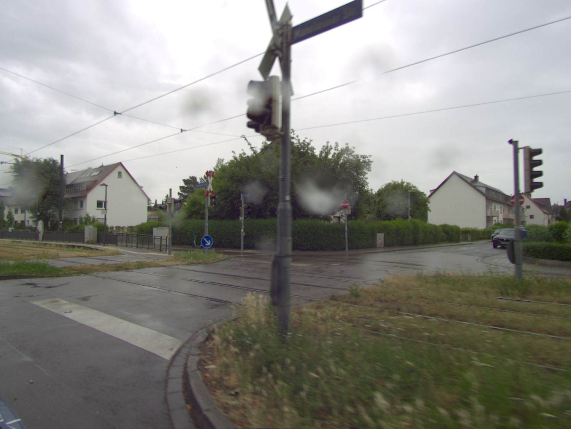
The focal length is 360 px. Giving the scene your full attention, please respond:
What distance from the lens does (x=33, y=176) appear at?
169 feet

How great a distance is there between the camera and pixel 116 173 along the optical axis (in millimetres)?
57848

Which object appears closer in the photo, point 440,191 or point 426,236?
point 426,236

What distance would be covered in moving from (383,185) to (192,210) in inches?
845

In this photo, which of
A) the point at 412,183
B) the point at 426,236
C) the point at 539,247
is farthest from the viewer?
the point at 412,183

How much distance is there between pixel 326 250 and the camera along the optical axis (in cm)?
2380

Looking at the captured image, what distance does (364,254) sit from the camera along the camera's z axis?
25167 mm

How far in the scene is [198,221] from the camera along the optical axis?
29409 mm

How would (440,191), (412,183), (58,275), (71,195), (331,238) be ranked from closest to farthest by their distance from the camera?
(58,275) < (331,238) < (412,183) < (71,195) < (440,191)

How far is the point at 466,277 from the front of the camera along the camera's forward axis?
9699 mm

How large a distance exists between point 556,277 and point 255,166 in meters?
18.9

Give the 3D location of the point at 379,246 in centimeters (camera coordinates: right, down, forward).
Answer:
(693, 230, 2675)

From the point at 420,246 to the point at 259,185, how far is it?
623 inches

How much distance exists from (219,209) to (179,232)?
5389 mm

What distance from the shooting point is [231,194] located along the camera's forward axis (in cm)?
2726

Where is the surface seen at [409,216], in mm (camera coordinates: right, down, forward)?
(10753, 141, 31488)

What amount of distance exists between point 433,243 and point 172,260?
27.5 meters

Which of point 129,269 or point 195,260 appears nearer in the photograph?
point 129,269

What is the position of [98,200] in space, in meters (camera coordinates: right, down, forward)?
(-29.88, -2.23, 55.34)

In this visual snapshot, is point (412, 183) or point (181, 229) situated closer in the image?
point (181, 229)

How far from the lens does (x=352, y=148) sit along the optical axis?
2544 centimetres

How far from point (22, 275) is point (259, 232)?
52.1 feet

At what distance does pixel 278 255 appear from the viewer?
2413 cm
